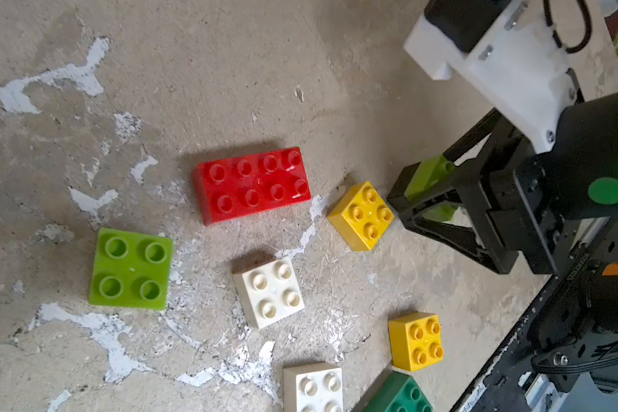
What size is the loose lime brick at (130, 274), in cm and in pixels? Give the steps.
Real span ~ 3.1 cm
Opposite edges: (127, 307), (135, 233)
Span in pixels = sqrt((135 - 127)**2 + (307 - 233)**2) = 74 px
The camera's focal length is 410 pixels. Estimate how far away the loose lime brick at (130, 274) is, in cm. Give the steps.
Distance = focal length * real span / span in pixels = 410 * 3.1 / 74 = 17.2 cm
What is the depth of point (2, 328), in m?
0.190
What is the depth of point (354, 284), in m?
0.289
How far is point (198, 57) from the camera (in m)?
0.243
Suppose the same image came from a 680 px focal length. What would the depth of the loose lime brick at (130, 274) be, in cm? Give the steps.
Distance = focal length * real span / span in pixels = 680 * 3.1 / 74 = 28.5 cm
